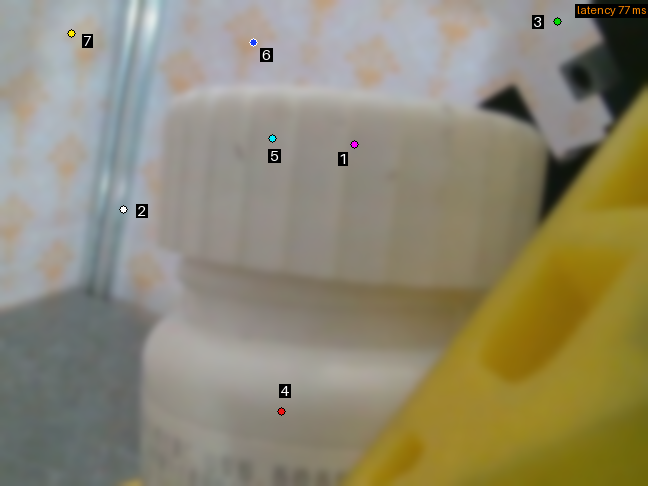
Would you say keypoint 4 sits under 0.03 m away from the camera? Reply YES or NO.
NO.
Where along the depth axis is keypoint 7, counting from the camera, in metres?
0.596
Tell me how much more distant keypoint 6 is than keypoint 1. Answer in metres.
0.599
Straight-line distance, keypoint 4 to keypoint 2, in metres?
0.710
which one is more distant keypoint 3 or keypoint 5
keypoint 3
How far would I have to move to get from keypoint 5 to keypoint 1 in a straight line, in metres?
0.007
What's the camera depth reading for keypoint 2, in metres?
0.715
